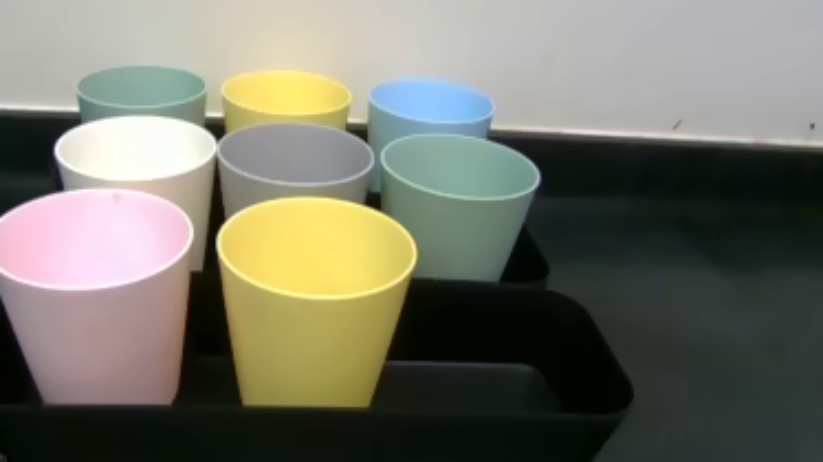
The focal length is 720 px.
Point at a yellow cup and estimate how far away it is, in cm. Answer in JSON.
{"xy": [315, 251], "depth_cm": 29.9}
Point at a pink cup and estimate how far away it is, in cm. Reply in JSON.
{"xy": [86, 247], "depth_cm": 29.0}
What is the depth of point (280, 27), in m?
0.438
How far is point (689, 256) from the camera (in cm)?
45.7
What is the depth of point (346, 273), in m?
0.300
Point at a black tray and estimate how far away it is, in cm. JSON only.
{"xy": [472, 357], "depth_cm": 35.0}
